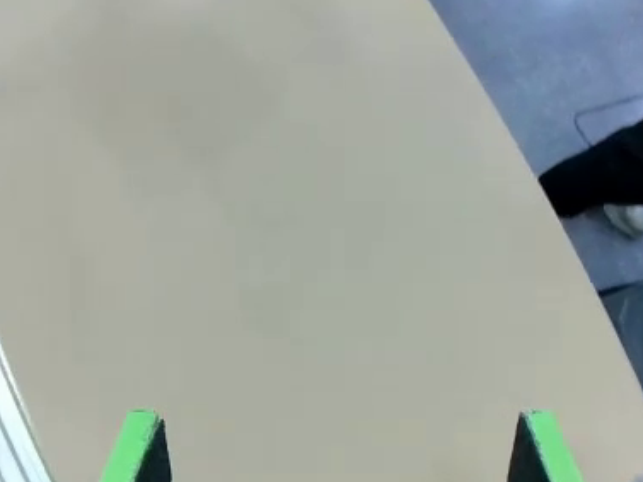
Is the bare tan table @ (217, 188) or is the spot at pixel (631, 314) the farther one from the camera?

Farther: the spot at pixel (631, 314)

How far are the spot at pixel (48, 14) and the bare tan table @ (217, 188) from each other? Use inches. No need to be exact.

Close to 12 inches.

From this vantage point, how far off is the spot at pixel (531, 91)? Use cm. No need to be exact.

It's about 182 centimeters away.

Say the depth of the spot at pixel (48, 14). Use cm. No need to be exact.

Approximately 64 centimeters.

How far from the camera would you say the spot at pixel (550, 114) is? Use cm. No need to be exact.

Depth: 181 centimeters.

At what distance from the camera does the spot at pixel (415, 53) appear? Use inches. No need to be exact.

The camera is 28 inches from the spot at pixel (415, 53).

